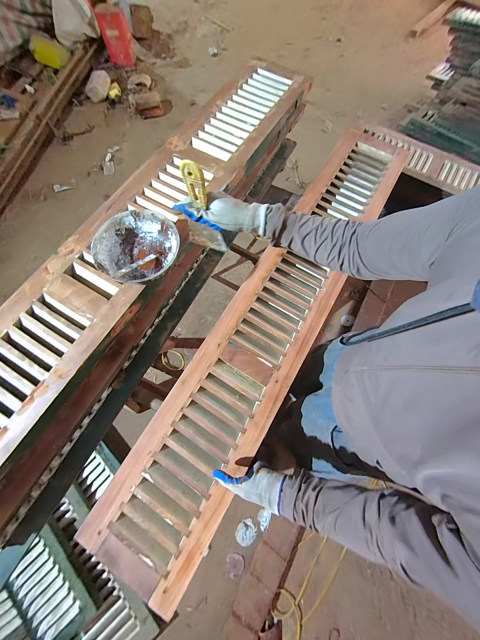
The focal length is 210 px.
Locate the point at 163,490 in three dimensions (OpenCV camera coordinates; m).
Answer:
(-0.185, 0.415, 0.508)

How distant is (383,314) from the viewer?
1.364 meters

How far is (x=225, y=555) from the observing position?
40.29 inches

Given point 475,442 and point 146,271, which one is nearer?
point 475,442

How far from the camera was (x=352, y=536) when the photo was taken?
1.023 ft

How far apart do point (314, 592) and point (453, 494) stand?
1368 millimetres

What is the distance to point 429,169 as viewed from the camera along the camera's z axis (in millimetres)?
1295

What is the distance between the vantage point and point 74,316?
550mm

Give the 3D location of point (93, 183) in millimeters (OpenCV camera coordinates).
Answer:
(-1159, -1075, 1649)

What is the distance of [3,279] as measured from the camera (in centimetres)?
149.9

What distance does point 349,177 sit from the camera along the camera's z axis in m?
0.838

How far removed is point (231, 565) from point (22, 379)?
124.9 centimetres

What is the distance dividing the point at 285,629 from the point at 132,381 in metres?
1.397

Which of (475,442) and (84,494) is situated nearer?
(475,442)

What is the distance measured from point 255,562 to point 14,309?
141.3cm

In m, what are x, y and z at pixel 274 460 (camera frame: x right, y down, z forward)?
(0.097, 0.390, 0.579)

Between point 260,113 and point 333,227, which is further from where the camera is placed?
point 260,113

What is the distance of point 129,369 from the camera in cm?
65.2

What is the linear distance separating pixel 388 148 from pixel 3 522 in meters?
1.748

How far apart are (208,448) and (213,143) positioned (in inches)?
38.02

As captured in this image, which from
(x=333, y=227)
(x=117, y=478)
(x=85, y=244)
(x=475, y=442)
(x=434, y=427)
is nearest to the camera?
(x=475, y=442)

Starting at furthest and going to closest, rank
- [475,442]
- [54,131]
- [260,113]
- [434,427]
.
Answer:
1. [54,131]
2. [260,113]
3. [434,427]
4. [475,442]

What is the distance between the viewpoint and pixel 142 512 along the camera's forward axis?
0.506 m
